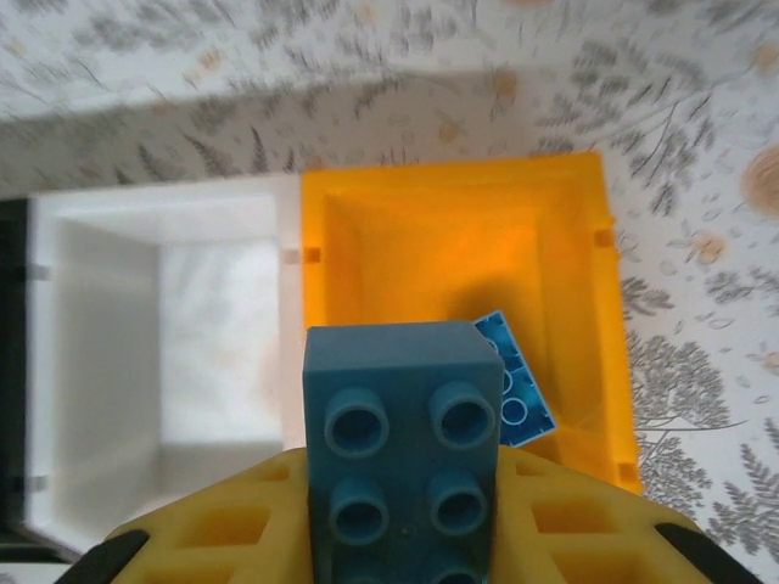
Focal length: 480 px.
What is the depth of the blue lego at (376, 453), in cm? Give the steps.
True size ~ 3.0 cm
Edge pixels: (308, 453), (497, 453)
Apparent size = 497 - 308 = 189 px
Depth = focal length * true size / apparent size = 480 * 3.0 / 189 = 7.6 cm
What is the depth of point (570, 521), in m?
0.07
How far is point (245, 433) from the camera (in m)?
0.27
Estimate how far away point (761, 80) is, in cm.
25.3
